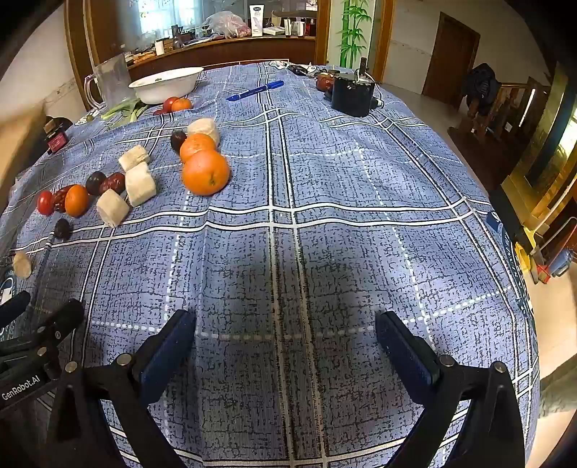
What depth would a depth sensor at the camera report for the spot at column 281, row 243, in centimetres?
Approx. 13.9 cm.
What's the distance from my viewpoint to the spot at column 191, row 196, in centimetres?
Approx. 16.3 cm.
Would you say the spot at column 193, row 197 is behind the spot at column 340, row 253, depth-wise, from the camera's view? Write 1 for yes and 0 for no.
1
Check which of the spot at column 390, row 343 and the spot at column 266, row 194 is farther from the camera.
The spot at column 266, row 194.
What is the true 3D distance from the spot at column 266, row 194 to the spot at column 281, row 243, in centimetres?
Approx. 4.5 cm.
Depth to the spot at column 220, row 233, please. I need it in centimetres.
Approx. 14.3 cm.
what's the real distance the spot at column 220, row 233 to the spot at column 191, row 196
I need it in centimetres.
Approx. 4.9 cm.
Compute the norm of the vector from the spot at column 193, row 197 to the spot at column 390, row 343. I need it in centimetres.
Approx. 16.6 cm.
